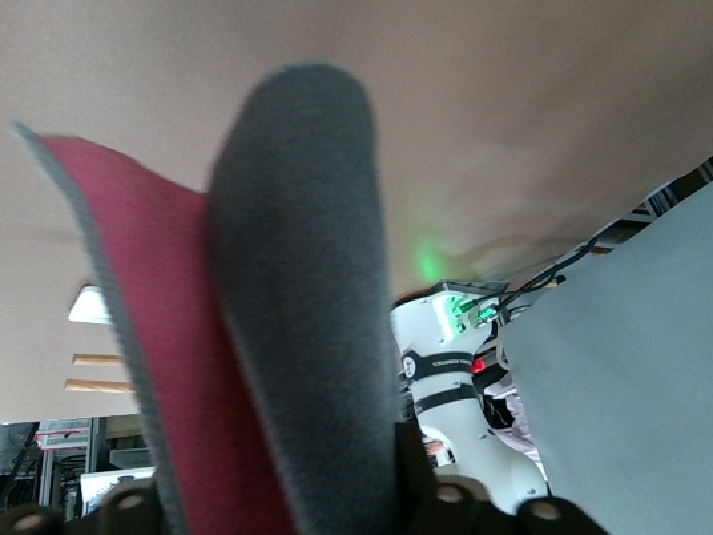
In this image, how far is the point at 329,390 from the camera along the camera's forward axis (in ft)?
0.417

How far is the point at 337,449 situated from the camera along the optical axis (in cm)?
12.5

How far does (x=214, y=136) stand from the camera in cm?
50.1

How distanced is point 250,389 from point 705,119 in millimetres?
707

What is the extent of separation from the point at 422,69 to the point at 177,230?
1.323ft

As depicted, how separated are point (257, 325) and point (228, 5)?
343 millimetres

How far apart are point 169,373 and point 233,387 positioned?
0.017 meters

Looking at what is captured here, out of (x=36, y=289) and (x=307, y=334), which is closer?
(x=307, y=334)

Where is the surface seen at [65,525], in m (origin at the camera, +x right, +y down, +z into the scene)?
(-0.063, 0.056, 0.109)

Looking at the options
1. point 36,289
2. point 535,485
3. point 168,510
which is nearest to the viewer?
point 168,510

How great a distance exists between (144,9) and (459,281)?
68.4cm

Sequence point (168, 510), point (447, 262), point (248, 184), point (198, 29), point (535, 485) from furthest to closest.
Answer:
point (447, 262) → point (535, 485) → point (198, 29) → point (248, 184) → point (168, 510)

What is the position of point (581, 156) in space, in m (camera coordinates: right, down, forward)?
(0.282, -0.140, 0.649)

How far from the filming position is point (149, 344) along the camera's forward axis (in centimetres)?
11.7

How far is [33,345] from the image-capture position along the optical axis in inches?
33.07

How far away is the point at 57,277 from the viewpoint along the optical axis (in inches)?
26.32

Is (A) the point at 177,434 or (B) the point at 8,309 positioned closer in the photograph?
(A) the point at 177,434

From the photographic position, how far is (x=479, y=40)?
0.460 m

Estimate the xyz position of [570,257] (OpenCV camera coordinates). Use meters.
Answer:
(0.373, -0.018, 0.910)

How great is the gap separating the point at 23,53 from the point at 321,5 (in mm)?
236

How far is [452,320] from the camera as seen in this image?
911 millimetres

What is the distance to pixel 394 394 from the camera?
14.2cm

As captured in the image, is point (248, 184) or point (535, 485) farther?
point (535, 485)
